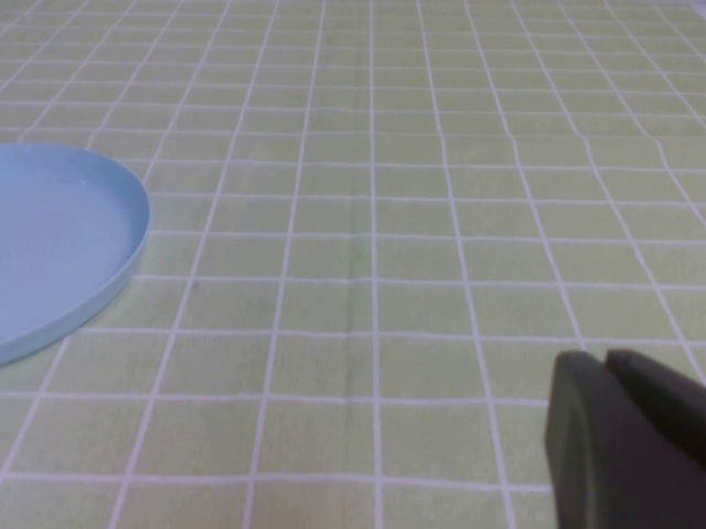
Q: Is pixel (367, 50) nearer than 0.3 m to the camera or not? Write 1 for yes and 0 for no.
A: 0
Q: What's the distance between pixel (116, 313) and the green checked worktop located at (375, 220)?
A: 0.159 m
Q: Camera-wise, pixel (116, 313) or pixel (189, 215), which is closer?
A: The nearer one is pixel (116, 313).
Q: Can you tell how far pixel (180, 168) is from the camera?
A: Roughly 0.453 m from the viewpoint.
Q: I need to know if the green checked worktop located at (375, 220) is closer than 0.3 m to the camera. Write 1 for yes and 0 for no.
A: 0
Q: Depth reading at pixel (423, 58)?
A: 0.602 m, roughly.
